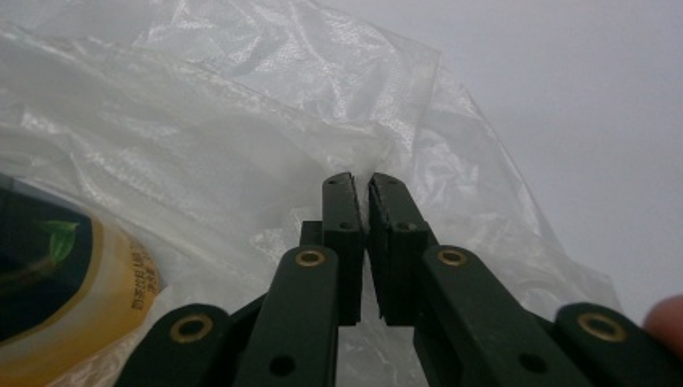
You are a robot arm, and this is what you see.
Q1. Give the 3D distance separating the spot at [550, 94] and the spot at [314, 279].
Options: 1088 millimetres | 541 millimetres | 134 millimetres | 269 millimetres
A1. 134 millimetres

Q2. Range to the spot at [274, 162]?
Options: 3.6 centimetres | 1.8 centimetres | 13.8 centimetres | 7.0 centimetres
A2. 13.8 centimetres

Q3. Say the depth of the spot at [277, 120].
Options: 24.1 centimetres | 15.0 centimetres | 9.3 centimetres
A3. 15.0 centimetres

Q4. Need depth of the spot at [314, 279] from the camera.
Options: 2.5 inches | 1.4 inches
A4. 2.5 inches

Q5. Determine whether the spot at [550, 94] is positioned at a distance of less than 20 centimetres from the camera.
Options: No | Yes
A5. Yes

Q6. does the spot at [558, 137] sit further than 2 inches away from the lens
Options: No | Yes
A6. Yes

